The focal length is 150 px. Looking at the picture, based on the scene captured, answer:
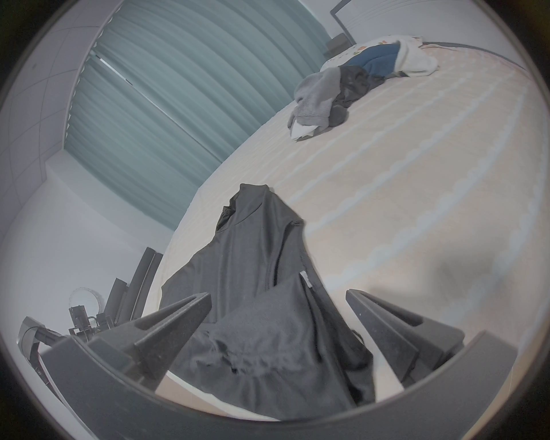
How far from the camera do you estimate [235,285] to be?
8.78 inches

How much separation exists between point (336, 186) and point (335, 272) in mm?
123

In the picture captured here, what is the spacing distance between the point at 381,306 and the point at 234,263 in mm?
236

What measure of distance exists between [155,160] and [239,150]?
4.369 feet

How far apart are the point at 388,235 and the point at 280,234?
139 millimetres

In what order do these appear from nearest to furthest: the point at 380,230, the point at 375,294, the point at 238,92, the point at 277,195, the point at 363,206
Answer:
1. the point at 375,294
2. the point at 380,230
3. the point at 363,206
4. the point at 277,195
5. the point at 238,92

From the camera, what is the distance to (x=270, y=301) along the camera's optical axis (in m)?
0.165

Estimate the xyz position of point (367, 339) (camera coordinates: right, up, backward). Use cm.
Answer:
(7.4, -9.5, -8.7)

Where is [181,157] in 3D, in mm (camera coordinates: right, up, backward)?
(-1101, 738, -1495)

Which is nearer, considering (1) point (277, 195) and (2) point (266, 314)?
(2) point (266, 314)

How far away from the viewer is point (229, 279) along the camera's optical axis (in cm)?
24.1

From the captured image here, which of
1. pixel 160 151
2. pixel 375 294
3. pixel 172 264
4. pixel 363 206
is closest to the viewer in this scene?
pixel 375 294

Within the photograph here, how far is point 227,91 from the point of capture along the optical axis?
3.566 feet

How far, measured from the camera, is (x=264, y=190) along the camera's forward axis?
31.1 cm

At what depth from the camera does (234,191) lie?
49.7 cm

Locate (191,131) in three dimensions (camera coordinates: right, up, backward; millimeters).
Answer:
(-888, 942, -1301)

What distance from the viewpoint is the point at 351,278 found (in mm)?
126

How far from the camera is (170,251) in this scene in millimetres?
772

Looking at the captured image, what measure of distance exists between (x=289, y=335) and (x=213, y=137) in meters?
1.732

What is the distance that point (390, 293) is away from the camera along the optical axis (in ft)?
0.314

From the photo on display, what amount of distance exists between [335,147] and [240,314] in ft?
1.051

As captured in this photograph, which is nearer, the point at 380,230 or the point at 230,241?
the point at 380,230
